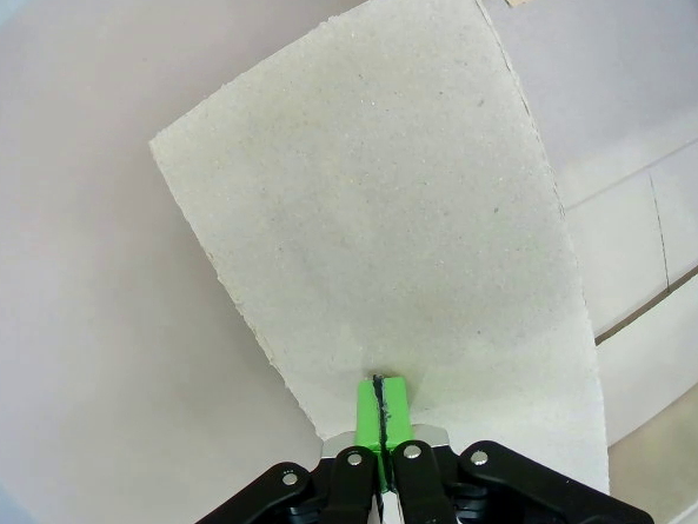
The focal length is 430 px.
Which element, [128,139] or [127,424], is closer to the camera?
[128,139]

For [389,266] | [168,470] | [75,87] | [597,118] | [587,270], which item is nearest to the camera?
[389,266]

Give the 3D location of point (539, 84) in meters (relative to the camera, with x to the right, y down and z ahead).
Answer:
(0.103, -0.096, 0.200)

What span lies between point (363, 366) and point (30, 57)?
0.243 metres

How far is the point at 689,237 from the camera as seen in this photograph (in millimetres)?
236

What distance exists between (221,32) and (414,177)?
0.135 m

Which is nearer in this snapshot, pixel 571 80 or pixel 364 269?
pixel 364 269

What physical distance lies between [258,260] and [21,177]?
17.8cm

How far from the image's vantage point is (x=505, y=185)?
0.397 ft

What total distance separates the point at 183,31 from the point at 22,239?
0.514ft

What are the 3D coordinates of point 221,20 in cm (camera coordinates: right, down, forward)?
(-6.2, -12.0, 18.1)

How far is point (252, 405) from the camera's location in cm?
25.0

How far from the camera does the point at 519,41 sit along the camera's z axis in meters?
0.193

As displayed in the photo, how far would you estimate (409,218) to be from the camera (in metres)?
0.126

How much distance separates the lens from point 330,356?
150 millimetres

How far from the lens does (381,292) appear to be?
13.7 centimetres

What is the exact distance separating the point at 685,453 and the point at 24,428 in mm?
533

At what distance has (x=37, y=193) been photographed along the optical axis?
7.84 inches

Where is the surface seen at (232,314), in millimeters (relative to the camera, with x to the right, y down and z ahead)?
(-65, 29, 231)

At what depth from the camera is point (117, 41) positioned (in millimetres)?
178

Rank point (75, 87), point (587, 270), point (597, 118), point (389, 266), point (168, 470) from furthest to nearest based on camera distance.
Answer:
point (168, 470)
point (587, 270)
point (597, 118)
point (75, 87)
point (389, 266)

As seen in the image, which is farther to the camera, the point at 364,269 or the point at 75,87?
the point at 75,87
